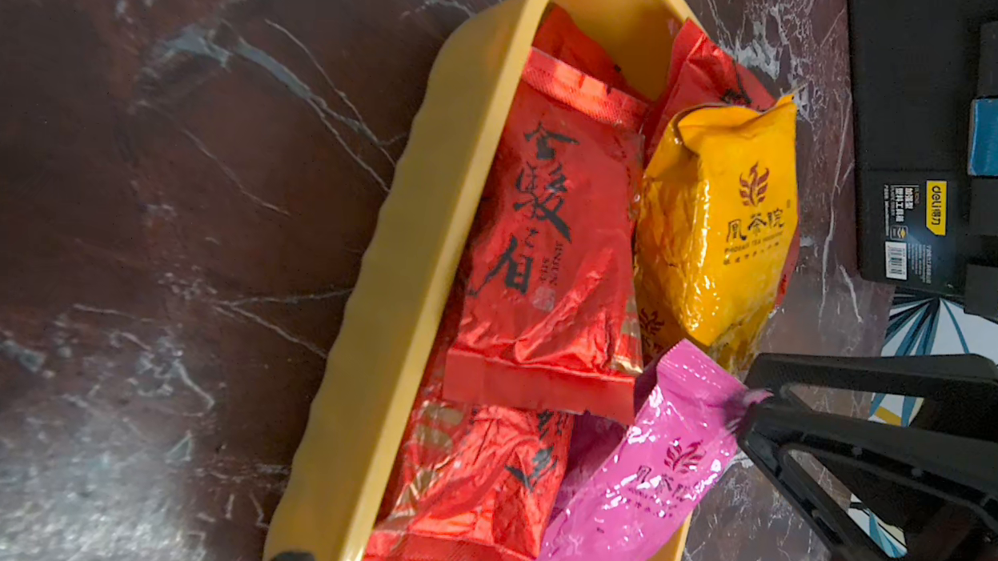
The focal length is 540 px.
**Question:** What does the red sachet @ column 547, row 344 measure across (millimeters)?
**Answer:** about 42mm

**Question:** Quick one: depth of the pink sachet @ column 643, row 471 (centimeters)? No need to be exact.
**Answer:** about 17cm

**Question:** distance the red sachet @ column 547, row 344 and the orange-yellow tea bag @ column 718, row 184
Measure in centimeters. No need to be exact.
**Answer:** about 7cm

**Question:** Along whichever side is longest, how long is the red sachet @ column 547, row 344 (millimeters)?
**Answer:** about 97mm

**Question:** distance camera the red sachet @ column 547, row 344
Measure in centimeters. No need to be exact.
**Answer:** about 14cm

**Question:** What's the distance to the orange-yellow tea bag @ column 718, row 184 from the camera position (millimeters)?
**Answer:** about 158mm

